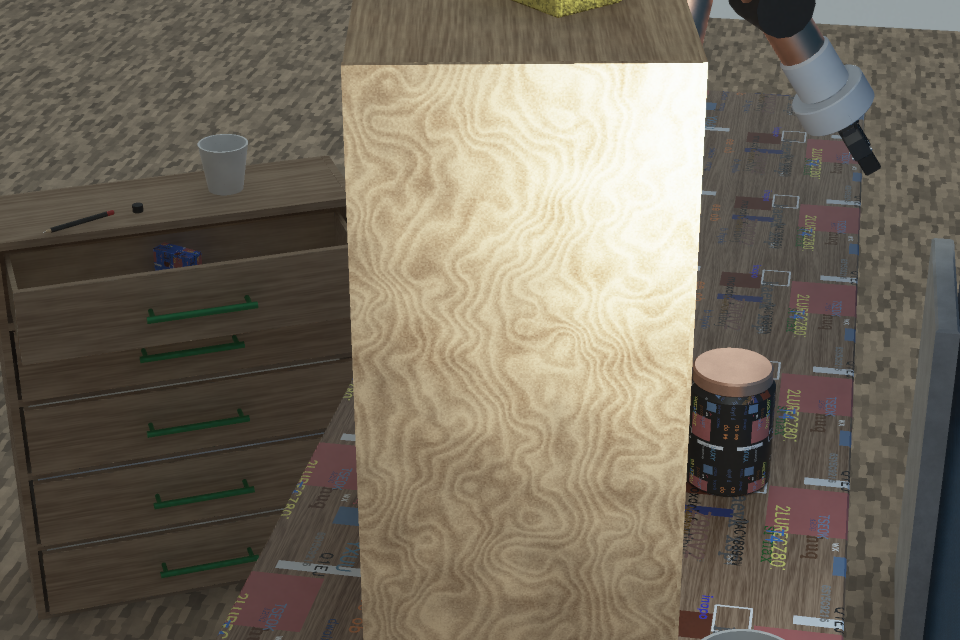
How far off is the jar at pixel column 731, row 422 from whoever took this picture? Approximately 1.82 m
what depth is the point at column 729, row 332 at Approximately 2.18 m
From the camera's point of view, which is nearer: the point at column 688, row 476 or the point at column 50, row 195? The point at column 688, row 476
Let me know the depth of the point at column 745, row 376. Approximately 1.82 m
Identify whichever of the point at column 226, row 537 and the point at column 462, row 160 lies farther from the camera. The point at column 226, row 537
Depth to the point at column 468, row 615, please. Approximately 1.51 m
